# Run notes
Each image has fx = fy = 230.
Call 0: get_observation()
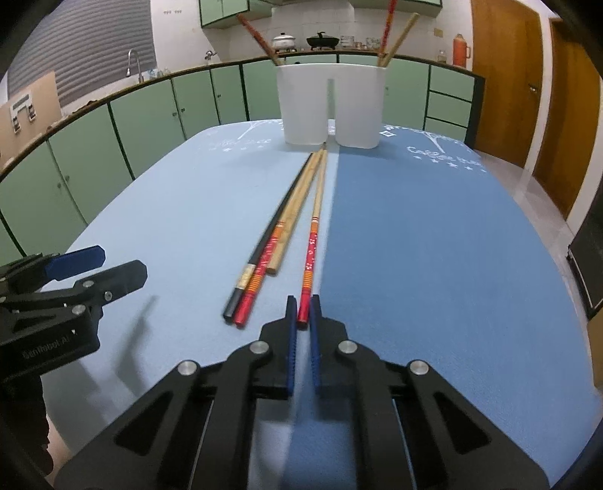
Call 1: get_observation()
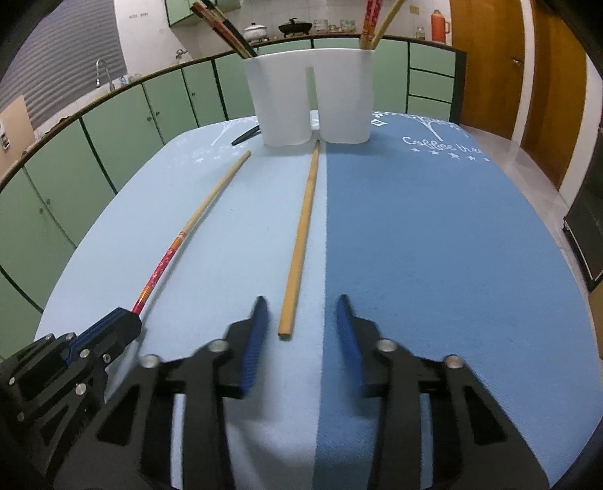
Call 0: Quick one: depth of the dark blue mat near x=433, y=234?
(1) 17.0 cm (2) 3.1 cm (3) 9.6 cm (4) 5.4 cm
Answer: (1) 17.0 cm
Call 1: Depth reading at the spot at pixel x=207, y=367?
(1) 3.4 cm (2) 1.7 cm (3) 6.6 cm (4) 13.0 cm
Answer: (3) 6.6 cm
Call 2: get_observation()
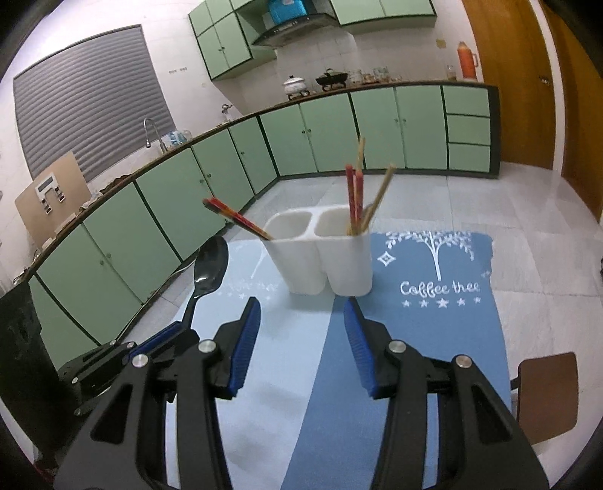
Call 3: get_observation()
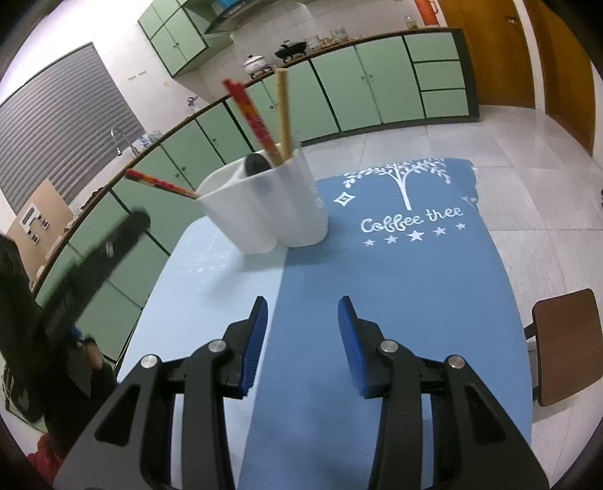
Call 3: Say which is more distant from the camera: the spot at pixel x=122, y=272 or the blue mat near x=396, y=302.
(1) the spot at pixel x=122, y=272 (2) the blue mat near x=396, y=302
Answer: (1) the spot at pixel x=122, y=272
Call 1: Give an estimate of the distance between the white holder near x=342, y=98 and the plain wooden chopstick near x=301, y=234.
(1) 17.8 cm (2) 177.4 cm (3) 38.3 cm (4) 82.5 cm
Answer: (1) 17.8 cm
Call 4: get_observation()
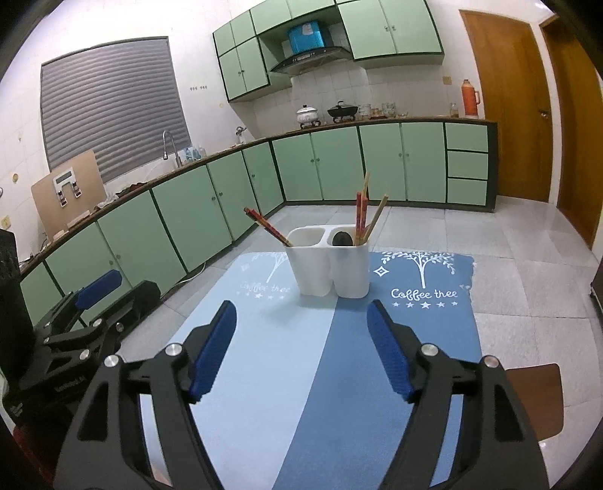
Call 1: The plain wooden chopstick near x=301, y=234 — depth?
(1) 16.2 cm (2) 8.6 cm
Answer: (1) 16.2 cm
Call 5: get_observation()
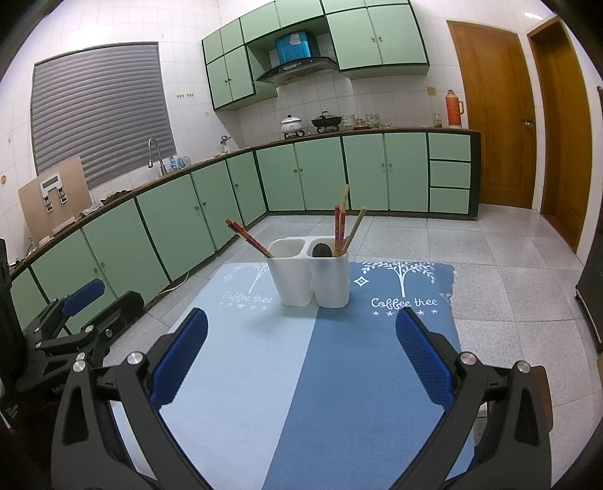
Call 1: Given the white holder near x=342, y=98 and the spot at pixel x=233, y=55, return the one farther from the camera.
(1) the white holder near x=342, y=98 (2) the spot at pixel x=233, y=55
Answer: (2) the spot at pixel x=233, y=55
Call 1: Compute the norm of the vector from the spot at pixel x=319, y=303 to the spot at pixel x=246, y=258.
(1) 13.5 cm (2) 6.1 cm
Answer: (2) 6.1 cm
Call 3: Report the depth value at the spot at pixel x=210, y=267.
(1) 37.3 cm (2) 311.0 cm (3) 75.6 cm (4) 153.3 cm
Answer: (1) 37.3 cm
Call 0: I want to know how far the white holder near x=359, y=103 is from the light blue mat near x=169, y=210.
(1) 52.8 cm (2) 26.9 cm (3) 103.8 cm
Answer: (2) 26.9 cm
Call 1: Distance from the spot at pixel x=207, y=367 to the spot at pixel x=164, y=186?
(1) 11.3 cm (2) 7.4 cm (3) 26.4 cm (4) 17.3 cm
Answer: (3) 26.4 cm
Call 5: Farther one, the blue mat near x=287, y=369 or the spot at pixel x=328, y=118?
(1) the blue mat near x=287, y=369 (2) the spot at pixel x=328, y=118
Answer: (2) the spot at pixel x=328, y=118
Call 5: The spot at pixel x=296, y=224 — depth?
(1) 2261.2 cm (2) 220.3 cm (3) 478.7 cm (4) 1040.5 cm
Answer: (2) 220.3 cm
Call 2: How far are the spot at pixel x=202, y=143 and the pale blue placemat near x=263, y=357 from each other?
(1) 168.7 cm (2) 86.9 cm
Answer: (1) 168.7 cm
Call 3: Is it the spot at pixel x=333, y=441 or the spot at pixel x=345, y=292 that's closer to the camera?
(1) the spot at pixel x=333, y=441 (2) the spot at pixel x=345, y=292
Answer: (1) the spot at pixel x=333, y=441
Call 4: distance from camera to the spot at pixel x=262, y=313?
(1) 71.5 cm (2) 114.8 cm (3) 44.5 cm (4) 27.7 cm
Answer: (3) 44.5 cm
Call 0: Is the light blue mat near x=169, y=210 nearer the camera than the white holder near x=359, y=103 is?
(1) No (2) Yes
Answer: (2) Yes
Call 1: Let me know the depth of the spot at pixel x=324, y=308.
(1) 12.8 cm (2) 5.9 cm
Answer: (1) 12.8 cm
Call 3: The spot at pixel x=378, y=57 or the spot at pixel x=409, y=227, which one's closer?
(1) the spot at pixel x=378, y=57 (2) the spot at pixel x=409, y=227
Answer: (2) the spot at pixel x=409, y=227
